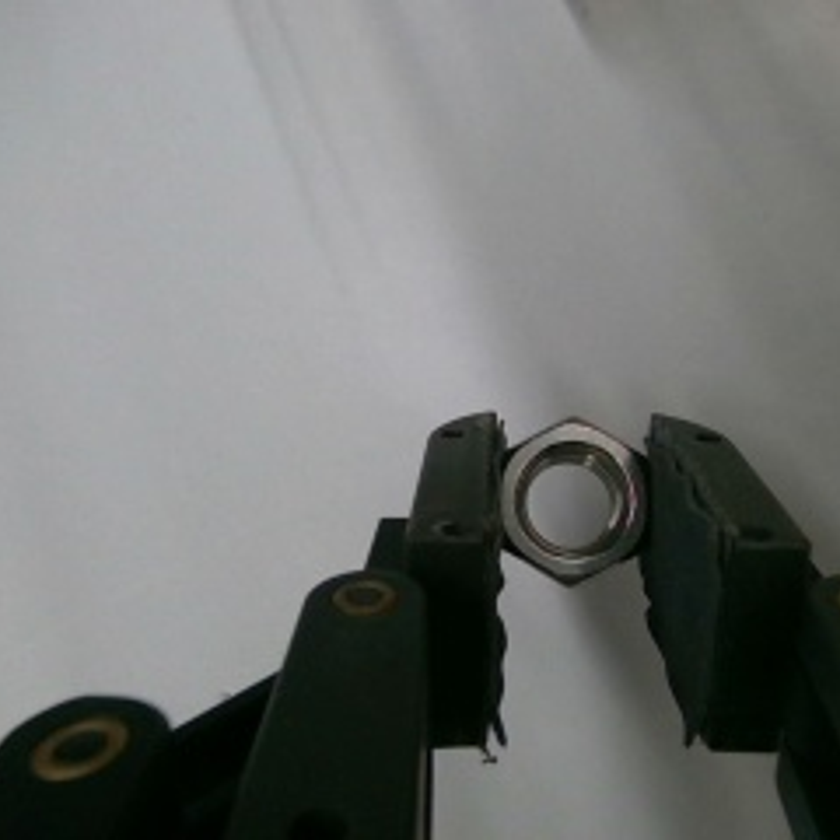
Q: Estimate the steel hex nut at pixel (x=572, y=446)'s real width, not how big it looks in the image. Measure in millimeters. Leave out the unit.
A: 19
Q: Depth to the steel hex nut at pixel (x=572, y=446), please. Measure in millimeters. Leave out the unit.
A: 98
